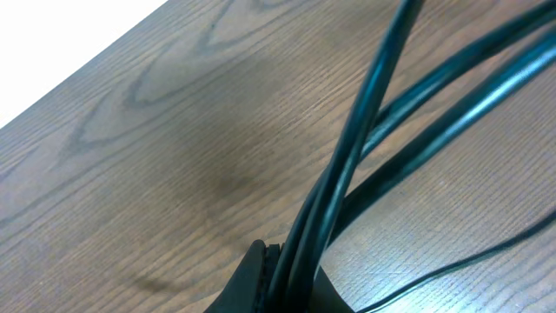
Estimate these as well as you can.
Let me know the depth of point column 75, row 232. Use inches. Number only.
12.2
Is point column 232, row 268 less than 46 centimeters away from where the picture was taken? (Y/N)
Y.
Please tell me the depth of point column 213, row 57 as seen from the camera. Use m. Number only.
0.348
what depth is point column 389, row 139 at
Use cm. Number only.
28.8
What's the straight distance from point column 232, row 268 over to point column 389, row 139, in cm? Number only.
20.3
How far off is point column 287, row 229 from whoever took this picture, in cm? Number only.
27.8
